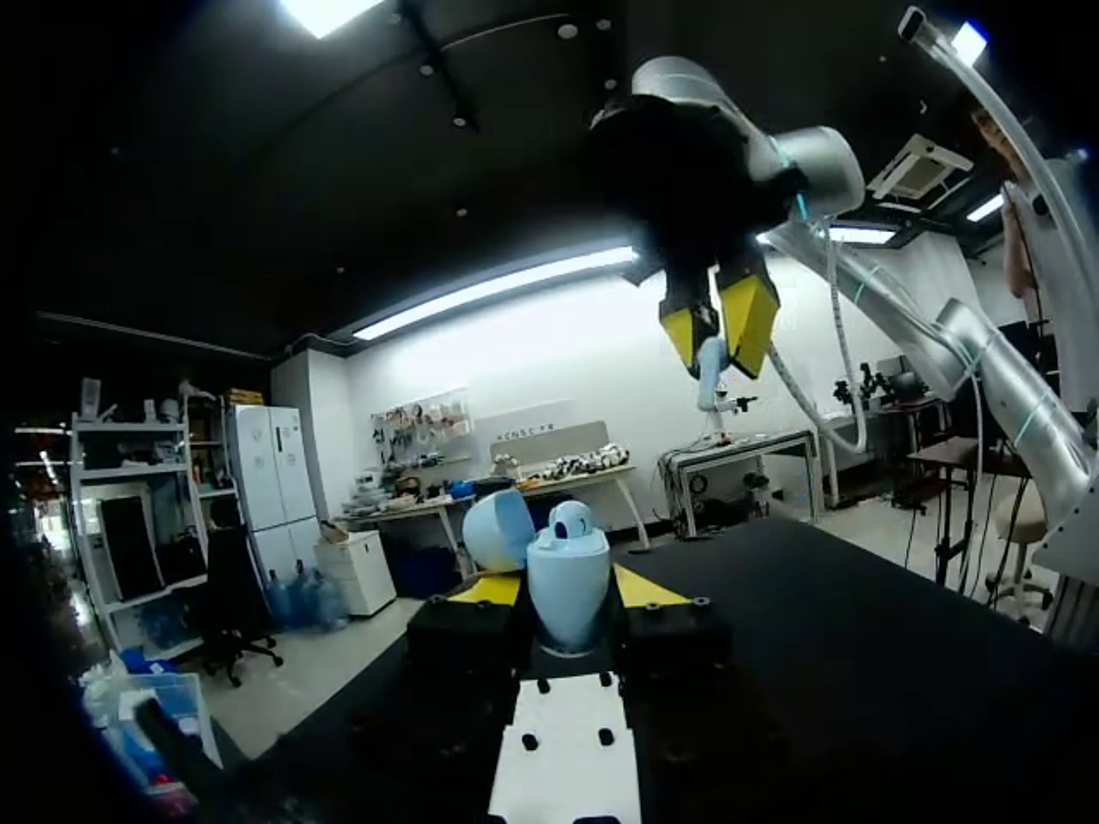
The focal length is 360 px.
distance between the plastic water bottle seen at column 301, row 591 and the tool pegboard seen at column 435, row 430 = 199.7 cm
